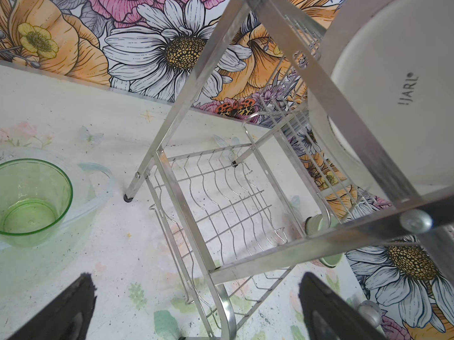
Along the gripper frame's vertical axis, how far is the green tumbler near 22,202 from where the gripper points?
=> It's 0.084 metres down in the gripper's frame.
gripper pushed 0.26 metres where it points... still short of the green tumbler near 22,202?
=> no
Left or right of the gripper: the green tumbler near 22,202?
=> Going by the photo, left.
